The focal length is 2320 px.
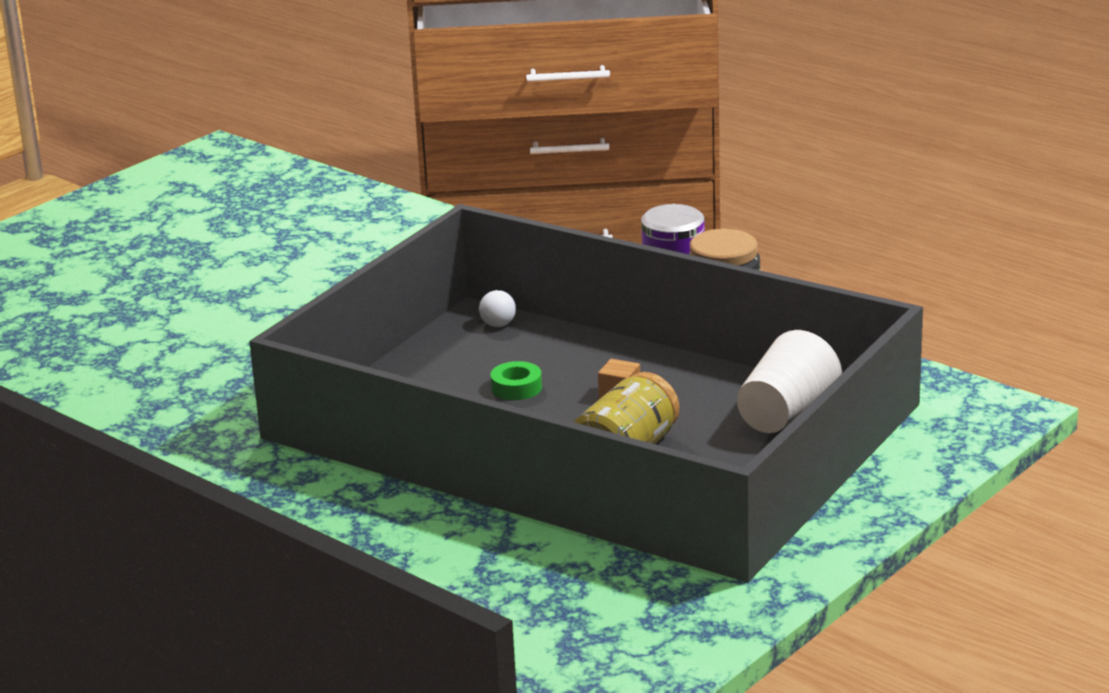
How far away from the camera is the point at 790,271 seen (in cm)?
438.5

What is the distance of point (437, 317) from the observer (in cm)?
276.4

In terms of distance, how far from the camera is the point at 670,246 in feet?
8.914

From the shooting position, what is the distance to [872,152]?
192.07 inches

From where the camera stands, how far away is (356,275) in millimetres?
2608

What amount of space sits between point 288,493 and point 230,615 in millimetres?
402

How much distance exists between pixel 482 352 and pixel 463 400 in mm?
342

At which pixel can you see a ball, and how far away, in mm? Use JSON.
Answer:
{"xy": [497, 308], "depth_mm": 2710}

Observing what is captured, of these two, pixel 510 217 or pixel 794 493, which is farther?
pixel 510 217

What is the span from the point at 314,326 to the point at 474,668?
0.806 metres

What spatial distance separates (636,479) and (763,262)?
2.206 metres

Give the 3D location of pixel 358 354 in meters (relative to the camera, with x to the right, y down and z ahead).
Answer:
(-0.223, 0.009, 2.638)

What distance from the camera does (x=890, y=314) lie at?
2.492 m

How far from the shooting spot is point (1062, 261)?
14.354 feet

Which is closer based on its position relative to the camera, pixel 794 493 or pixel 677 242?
pixel 794 493

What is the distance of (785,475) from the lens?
225.8 centimetres

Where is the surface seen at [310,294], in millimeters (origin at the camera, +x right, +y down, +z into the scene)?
(-299, -64, 2844)
